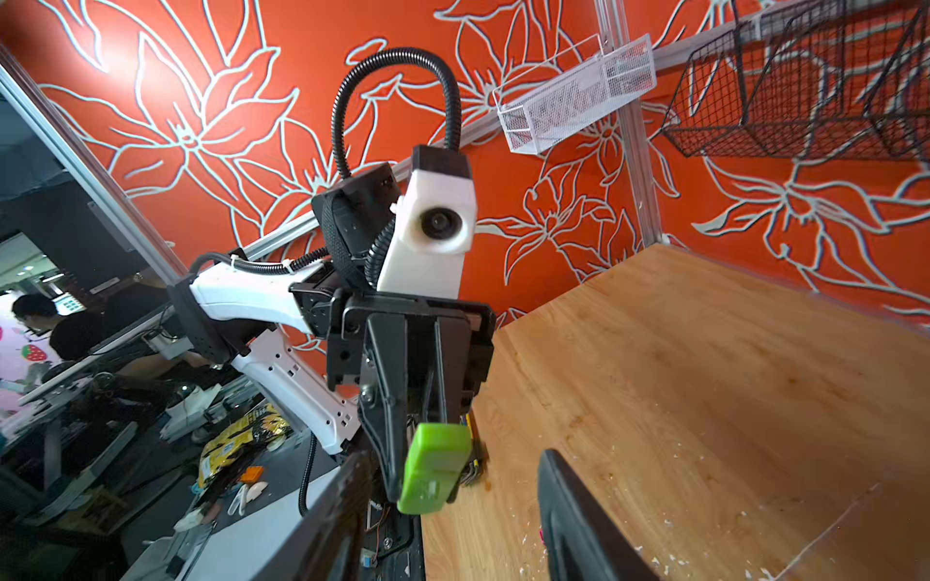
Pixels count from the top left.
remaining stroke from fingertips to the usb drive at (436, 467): 1.0 cm
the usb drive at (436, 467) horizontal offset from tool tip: 0.7 cm to the left
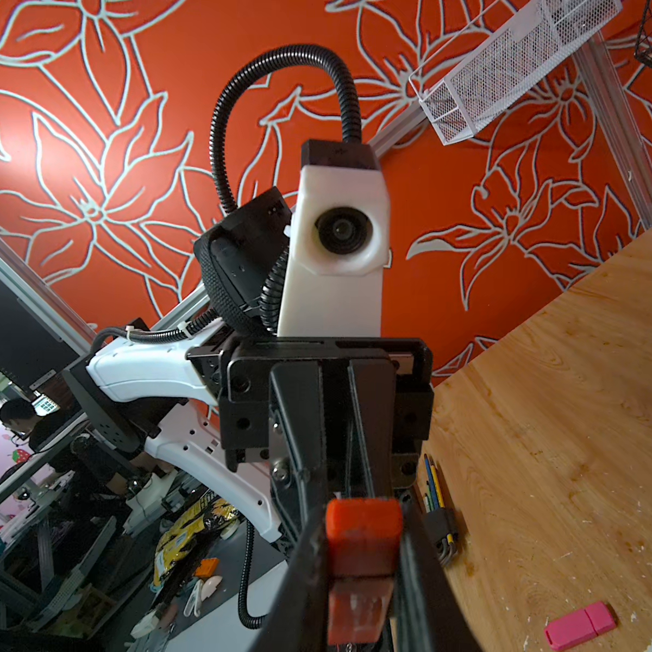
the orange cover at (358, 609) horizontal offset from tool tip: 0.2 cm to the left
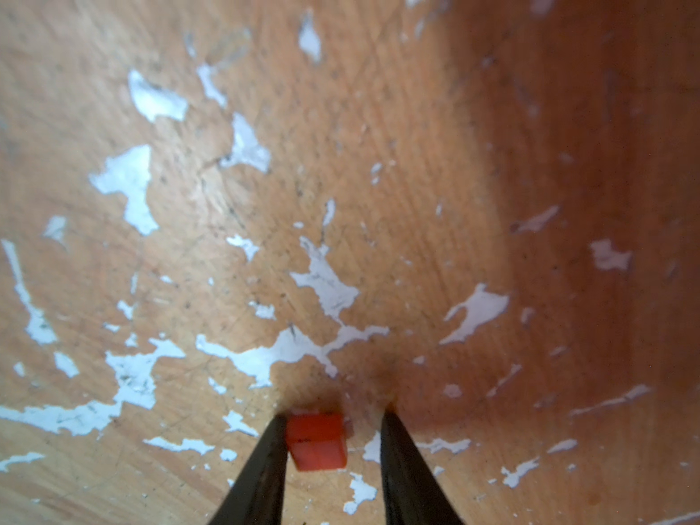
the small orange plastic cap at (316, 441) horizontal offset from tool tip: 0.6 cm to the left
